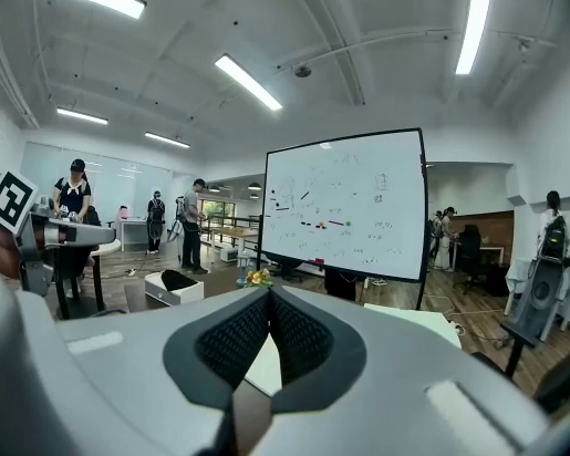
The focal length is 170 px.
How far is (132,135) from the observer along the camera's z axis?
10.587 ft

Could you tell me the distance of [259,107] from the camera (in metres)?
3.262

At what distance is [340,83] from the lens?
2301mm

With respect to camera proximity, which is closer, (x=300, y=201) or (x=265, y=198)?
(x=300, y=201)

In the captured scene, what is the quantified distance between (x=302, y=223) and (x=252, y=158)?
3309 millimetres

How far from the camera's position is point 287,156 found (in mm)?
1293

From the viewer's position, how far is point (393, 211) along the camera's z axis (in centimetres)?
89.7

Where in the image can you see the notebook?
(263,368)

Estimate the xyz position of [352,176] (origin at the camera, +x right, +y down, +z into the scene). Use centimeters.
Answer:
(44.2, -32.5, 102.0)

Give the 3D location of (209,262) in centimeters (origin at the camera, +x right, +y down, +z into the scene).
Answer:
(-159.4, 77.5, 337.9)

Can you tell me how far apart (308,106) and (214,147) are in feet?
10.919

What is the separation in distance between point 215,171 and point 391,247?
5.122 m

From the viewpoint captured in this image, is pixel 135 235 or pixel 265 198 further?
pixel 135 235

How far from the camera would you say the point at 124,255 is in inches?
110.66

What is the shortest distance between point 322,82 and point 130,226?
5.722 metres

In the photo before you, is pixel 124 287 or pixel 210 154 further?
pixel 210 154

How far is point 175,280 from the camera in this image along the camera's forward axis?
638 millimetres

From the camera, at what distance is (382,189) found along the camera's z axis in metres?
0.926
